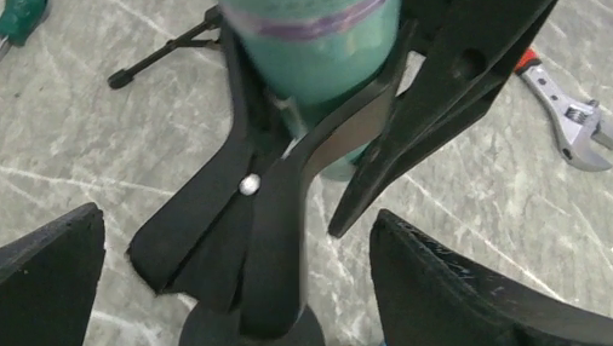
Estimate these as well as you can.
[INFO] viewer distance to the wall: Not in the image
[INFO] far object the spot at pixel (476, 312) vs the spot at pixel (218, 215): The spot at pixel (218, 215)
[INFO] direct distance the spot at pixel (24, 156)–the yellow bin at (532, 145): Can't see any yellow bin
[INFO] the screwdriver at (19, 11) → the spot at pixel (494, 300) length: 484 mm
[INFO] front-most of the wrench, the spot at pixel (206, 125): The spot at pixel (206, 125)
[INFO] distance the spot at pixel (413, 194) to the spot at pixel (316, 144): 379 mm
